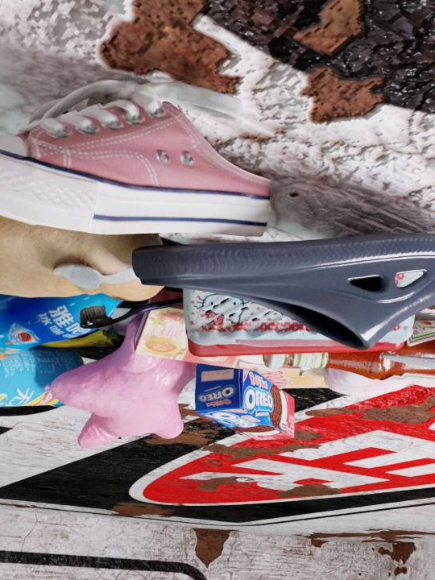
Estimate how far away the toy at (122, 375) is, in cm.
81.6
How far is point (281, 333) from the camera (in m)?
0.617
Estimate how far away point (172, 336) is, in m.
0.738
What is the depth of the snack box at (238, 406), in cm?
87.8
